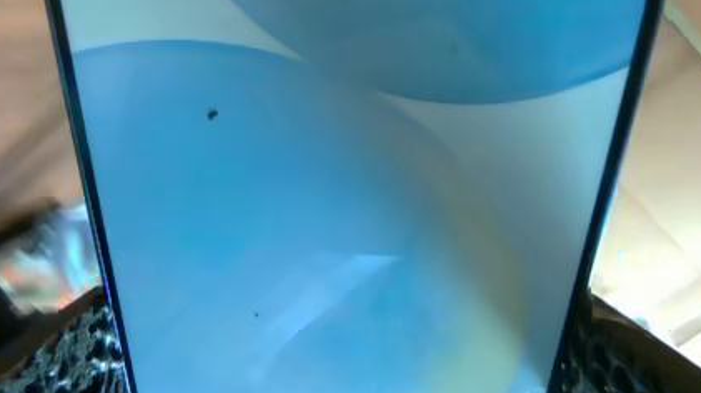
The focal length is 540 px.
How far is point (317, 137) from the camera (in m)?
0.074
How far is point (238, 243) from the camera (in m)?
0.080
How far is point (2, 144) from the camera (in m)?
0.429
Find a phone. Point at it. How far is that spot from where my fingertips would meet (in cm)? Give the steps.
Where the fingertips would meet: pixel (347, 315), depth ≈ 9.5 cm
Phone: pixel (352, 190), depth ≈ 7.7 cm
Ahead = object depth − fingertip depth = 7.7 − 9.5 = -1.8 cm
Right of the fingertips ≈ 0.1 cm
Down from the fingertips ≈ -2.4 cm
Straight-line distance = √(ahead² + right² + down²) = √((-1.8)² + 0.1² + (-2.4)²) = 3.0 cm
